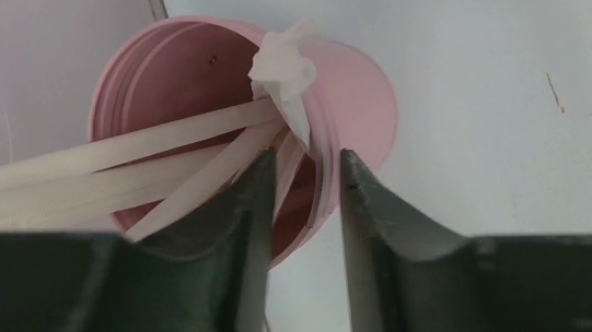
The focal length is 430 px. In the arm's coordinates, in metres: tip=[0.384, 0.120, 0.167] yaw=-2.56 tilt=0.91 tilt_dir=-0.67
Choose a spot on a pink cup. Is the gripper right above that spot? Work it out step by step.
Pink cup: pixel (184, 68)
Spot straight below the gripper: (386, 130)
Error right in the image ≈ -0.076 m
Error up in the image ≈ 0.037 m
Image right, in the arm's axes = (cos(yaw), sin(yaw)) = (cos(-2.56), sin(-2.56)) = (-0.836, -0.549)
Image up, in the arm's axes = (-sin(yaw), cos(yaw)) = (0.549, -0.836)
Move = error right * image right + error up * image up = -0.076 * (-0.836, -0.549) + 0.037 * (0.549, -0.836) = (0.084, 0.011) m
Target = tip + move = (0.384, 0.120) + (0.084, 0.011) = (0.468, 0.131) m
Length of the move = sqrt(0.084^2 + 0.011^2) = 0.085 m
Lined up (within 0.02 m)? 0.085 >= 0.02, so no
